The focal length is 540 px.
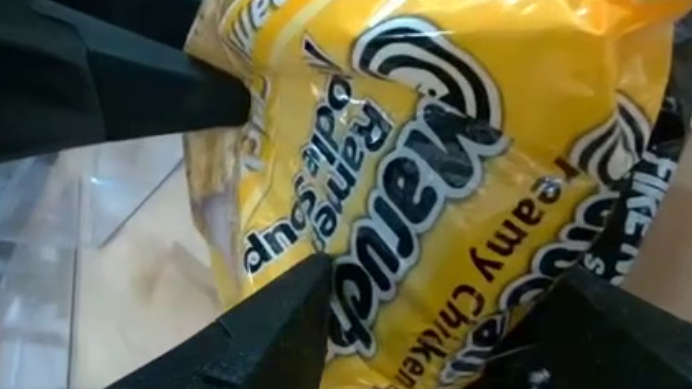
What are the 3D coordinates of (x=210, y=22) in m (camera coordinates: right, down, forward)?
(-0.032, -0.041, 0.131)

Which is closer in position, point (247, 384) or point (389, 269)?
point (247, 384)

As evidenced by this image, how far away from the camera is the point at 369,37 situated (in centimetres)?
8.5

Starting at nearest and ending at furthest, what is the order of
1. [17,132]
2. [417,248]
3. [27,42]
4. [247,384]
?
1. [247,384]
2. [417,248]
3. [27,42]
4. [17,132]

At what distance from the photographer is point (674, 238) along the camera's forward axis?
0.401 feet

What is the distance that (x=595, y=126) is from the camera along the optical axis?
0.237 feet

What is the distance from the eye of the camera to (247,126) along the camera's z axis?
14.0 cm

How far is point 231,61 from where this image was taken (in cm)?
13.2

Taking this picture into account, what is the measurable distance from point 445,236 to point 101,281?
1.125 feet

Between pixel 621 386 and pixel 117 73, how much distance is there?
0.124m

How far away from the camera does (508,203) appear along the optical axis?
8.0 centimetres

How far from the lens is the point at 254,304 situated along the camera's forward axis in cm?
8.2

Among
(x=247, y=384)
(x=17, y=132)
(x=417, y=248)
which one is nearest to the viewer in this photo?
(x=247, y=384)

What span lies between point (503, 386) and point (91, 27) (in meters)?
0.126

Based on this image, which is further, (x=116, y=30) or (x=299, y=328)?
(x=116, y=30)

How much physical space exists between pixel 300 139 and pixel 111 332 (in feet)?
0.906

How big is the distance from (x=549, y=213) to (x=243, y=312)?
48mm

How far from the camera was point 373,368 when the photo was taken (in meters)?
0.104

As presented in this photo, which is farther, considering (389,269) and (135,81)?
(135,81)

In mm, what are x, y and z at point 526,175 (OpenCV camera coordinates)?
(27, -3, 78)

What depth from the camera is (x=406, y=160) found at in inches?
3.54

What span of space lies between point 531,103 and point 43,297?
0.465 meters

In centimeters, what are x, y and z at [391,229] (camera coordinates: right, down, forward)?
(0.8, 0.6, 9.5)
